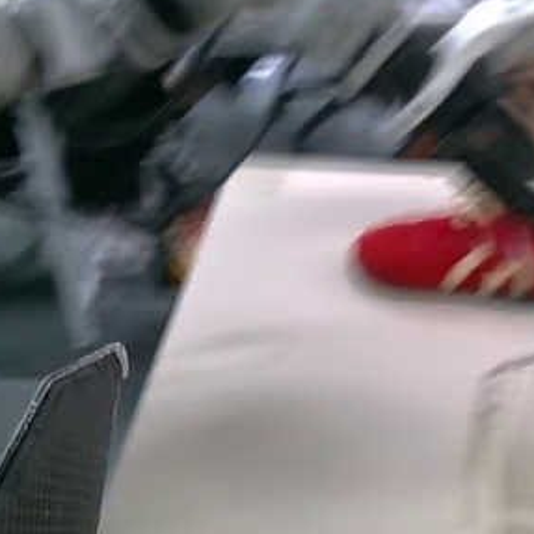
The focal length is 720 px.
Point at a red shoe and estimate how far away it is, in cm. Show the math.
Position in the image: (486, 252)
Edges: (461, 293), (466, 209)
Apparent size = sqrt((466 - 461)^2 + (293 - 209)^2) = 84 px
Real size: about 5.8 cm
Depth = focal length * real size / apparent size = 720 * 5.8 / 84 = 49.7 cm
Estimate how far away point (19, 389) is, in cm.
7.7
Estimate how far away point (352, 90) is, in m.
0.416
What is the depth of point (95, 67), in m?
0.422
